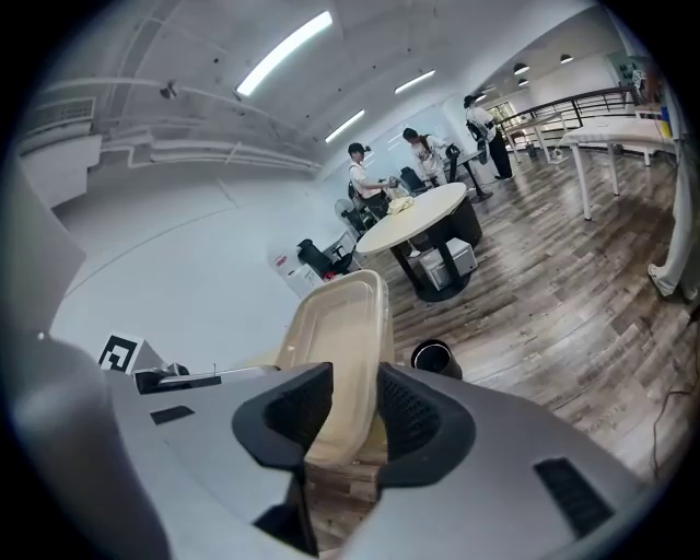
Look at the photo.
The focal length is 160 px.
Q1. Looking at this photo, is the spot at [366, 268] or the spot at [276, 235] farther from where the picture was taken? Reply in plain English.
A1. The spot at [366, 268], I'd say.

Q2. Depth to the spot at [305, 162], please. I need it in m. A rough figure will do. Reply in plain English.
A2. Depth: 4.0 meters.

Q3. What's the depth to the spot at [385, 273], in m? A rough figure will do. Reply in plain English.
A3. I'd say 2.6 meters.

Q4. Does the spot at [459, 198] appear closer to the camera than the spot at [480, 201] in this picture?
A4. yes

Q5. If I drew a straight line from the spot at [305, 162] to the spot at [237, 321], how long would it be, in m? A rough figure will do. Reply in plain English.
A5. Around 4.5 meters, point to point.

